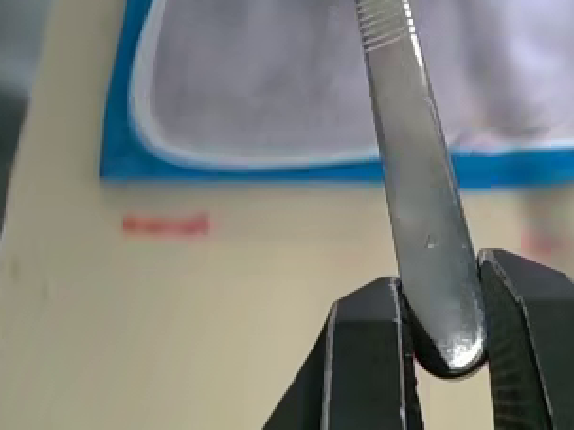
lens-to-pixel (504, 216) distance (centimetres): 18.2
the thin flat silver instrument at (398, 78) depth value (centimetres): 11.9
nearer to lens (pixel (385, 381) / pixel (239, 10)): pixel (385, 381)
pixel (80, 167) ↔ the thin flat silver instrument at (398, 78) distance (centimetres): 9.7
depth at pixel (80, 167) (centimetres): 18.8
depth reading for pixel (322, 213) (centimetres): 18.2
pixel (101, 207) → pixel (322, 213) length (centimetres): 5.3
